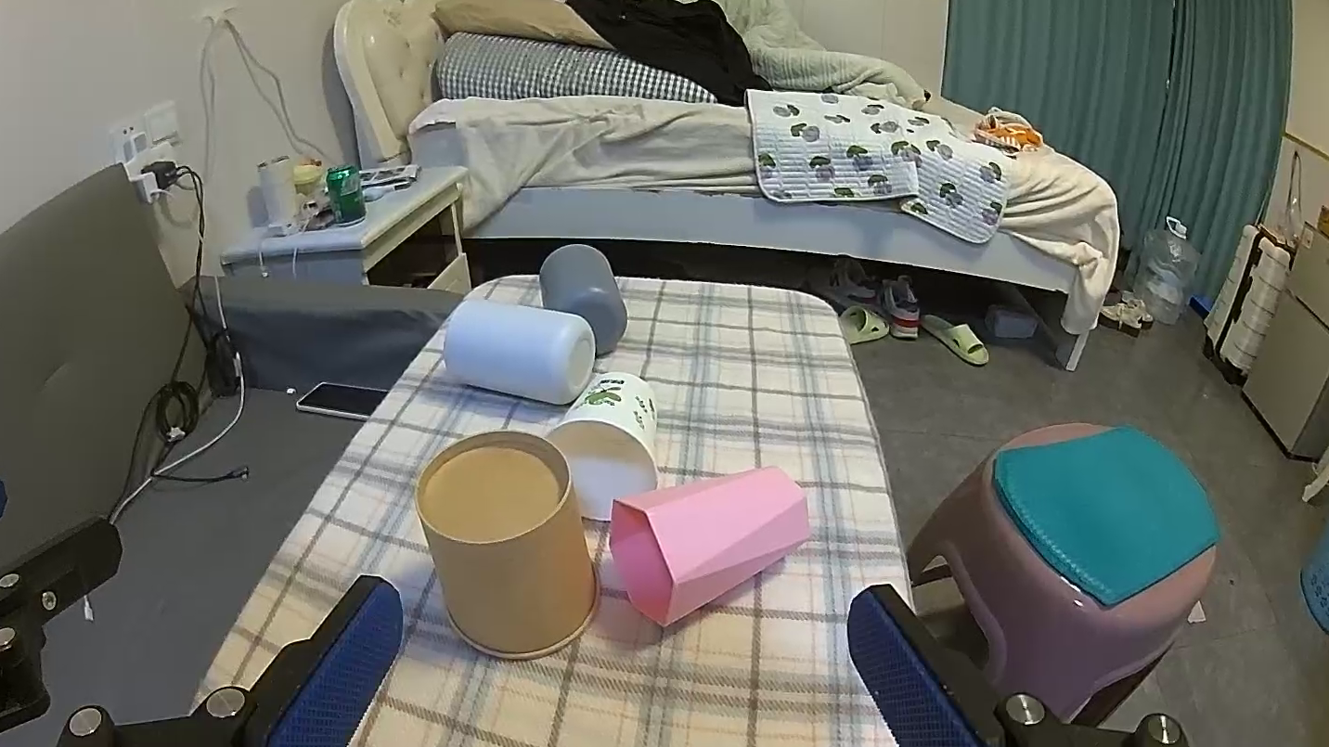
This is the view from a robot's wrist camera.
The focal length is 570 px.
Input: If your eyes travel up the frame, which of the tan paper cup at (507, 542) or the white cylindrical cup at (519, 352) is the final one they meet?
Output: the white cylindrical cup
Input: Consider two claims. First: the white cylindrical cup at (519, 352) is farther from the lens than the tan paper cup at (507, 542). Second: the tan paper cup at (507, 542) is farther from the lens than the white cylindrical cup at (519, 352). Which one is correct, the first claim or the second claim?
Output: the first claim
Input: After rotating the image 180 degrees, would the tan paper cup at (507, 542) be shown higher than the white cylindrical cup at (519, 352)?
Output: yes
